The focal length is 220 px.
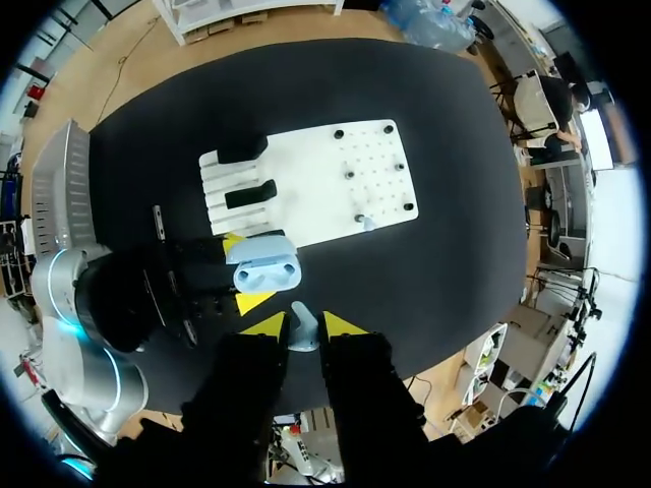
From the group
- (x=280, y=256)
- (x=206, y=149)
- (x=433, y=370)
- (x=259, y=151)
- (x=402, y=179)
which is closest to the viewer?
(x=280, y=256)

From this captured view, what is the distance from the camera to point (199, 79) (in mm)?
246

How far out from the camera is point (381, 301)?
1.025ft

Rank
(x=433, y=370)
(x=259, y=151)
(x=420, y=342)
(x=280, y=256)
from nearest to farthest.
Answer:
1. (x=280, y=256)
2. (x=259, y=151)
3. (x=420, y=342)
4. (x=433, y=370)

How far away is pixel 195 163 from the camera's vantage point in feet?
0.86

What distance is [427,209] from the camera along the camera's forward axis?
306mm

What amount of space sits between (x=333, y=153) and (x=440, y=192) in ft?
0.63

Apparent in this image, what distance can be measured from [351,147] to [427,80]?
0.790 feet

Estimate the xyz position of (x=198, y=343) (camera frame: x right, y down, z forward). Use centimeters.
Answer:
(-18.6, 17.3, 28.6)

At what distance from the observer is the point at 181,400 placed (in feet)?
0.96

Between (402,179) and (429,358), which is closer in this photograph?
(402,179)

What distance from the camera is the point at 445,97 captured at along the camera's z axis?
0.955 feet

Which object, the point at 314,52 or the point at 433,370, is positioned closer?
the point at 314,52

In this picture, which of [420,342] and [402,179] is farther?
[420,342]

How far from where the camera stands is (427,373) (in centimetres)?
112.2

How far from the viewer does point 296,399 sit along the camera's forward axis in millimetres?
315

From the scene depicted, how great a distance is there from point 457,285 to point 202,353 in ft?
1.53

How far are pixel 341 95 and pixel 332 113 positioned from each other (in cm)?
3.9

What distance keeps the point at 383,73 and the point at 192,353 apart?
58.0cm

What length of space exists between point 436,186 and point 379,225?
12.8 cm

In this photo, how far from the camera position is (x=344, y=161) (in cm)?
27.9

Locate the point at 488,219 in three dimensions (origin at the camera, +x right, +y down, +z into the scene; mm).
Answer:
(354, -37, 325)

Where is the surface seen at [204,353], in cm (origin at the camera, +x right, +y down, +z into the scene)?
(-17.9, 19.3, 28.8)
